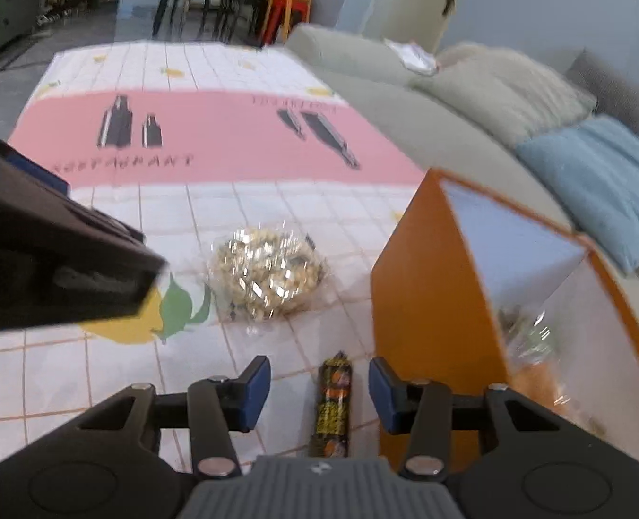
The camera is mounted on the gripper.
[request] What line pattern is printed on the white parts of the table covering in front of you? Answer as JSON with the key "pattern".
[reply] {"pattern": "grid"}
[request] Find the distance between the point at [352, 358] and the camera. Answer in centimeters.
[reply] About 24.7 cm.
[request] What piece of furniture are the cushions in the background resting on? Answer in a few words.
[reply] A light-coloured sofa
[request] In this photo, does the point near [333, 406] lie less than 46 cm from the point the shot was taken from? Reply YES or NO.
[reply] YES
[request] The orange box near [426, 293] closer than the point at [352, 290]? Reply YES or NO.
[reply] YES
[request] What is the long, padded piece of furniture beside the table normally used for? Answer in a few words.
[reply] Sitting or lounging on
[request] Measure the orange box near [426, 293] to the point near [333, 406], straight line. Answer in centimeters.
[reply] Around 8.8 cm, point to point.
